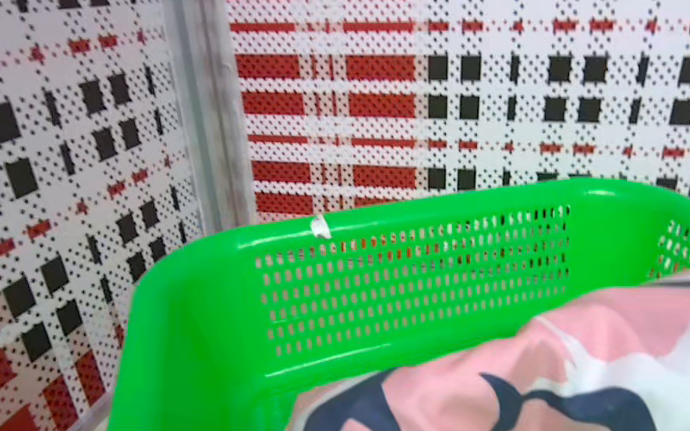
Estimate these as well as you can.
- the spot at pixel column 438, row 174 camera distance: 21 inches.
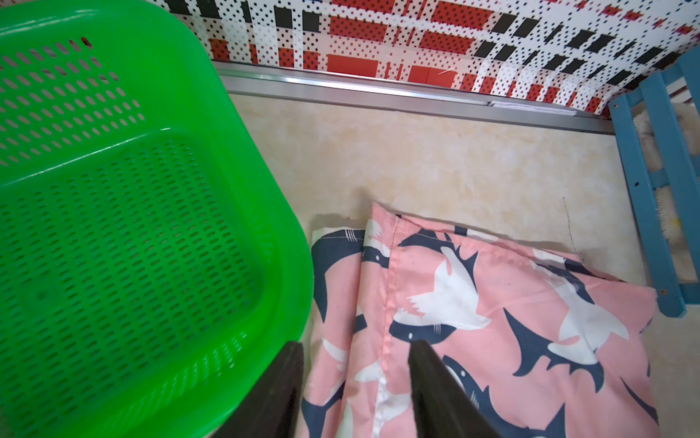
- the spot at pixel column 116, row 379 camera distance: 7 inches.
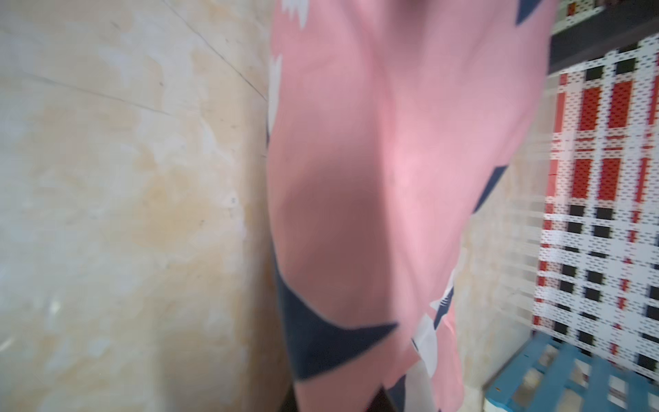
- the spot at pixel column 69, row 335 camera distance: 3 inches.
